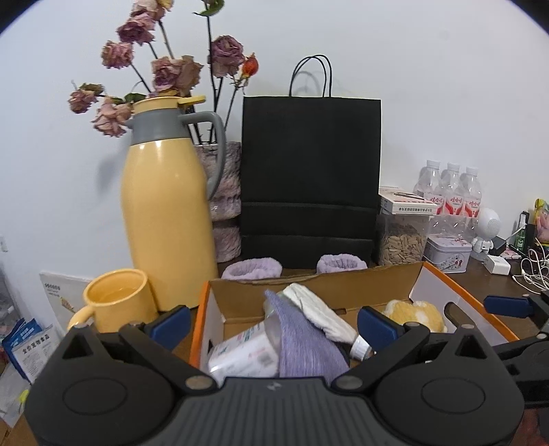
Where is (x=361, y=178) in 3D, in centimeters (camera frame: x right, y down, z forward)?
(15.5, -12.3, 42.6)

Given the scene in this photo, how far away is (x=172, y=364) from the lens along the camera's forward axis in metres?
0.066

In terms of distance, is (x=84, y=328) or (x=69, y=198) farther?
(x=69, y=198)

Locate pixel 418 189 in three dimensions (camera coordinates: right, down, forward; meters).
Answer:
(0.332, -0.134, 0.513)

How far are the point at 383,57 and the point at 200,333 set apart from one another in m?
0.631

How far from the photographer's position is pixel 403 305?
0.258 m

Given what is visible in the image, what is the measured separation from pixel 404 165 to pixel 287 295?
1.438 feet

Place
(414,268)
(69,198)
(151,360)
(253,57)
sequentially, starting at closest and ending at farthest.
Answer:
(151,360), (253,57), (414,268), (69,198)

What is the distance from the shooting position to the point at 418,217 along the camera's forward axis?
423 millimetres

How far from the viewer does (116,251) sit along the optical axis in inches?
26.16

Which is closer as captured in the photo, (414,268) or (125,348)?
(125,348)

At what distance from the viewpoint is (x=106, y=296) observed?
0.302 metres

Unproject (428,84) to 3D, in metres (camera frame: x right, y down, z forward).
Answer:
(0.362, -0.384, 0.426)

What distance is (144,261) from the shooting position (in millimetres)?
330

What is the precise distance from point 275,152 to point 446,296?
1.207ft

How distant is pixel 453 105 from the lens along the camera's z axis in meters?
0.435

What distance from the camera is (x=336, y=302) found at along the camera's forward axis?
0.353 meters

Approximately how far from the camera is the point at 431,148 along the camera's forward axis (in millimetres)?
488

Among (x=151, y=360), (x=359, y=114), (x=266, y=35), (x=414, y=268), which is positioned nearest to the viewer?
(x=151, y=360)

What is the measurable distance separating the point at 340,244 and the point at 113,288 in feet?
1.307

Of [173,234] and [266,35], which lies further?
[266,35]

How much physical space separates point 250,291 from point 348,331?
13.3 cm

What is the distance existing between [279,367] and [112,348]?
0.125 m
